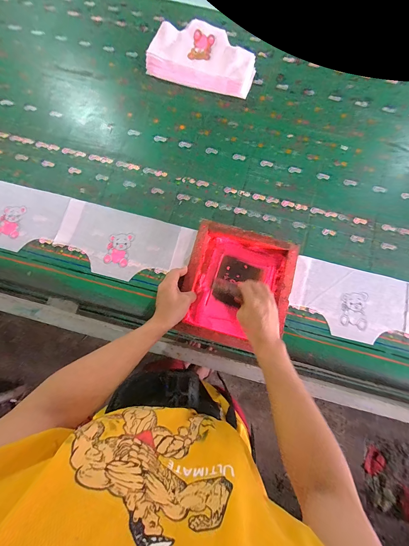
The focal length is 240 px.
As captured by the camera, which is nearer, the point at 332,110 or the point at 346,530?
the point at 346,530

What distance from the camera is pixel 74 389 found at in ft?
1.216

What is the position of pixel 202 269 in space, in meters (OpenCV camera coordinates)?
(-0.006, -0.009, 0.587)

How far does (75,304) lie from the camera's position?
0.598m

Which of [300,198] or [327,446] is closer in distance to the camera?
[327,446]

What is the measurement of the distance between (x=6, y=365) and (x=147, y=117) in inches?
64.91

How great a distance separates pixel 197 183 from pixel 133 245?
0.775 ft

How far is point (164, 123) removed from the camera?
0.676 m

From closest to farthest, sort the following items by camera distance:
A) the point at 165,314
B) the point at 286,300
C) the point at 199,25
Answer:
the point at 165,314 < the point at 286,300 < the point at 199,25

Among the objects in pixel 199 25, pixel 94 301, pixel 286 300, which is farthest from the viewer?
pixel 199 25

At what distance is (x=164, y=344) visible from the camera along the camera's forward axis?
22.38 inches

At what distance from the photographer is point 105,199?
63.5cm

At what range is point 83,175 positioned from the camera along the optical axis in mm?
658

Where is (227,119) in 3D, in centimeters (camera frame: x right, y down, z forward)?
(6.4, -42.7, 66.9)

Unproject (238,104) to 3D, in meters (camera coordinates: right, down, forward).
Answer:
(0.096, -0.476, 0.679)

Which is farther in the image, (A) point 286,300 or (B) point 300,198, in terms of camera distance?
(B) point 300,198

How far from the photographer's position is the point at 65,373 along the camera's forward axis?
382 millimetres

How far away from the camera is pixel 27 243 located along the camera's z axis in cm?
60.6

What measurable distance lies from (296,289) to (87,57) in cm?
94.4

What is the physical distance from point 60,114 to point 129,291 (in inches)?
22.04

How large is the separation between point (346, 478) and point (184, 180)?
65.6 cm

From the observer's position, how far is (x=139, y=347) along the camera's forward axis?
446 mm

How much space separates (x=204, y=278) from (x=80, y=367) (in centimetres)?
31.2
